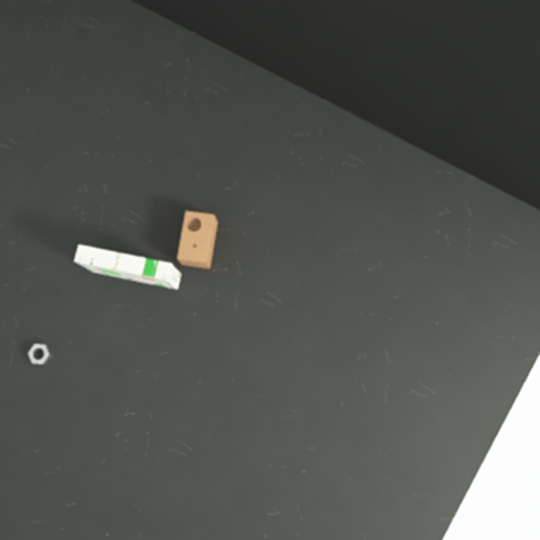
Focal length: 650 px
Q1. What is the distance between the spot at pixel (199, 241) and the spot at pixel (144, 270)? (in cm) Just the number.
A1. 9

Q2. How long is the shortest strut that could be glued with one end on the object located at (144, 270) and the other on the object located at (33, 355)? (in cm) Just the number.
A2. 12

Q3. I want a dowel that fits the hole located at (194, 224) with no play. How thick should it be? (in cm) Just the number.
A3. 2

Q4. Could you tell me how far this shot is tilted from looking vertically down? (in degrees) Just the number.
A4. 10

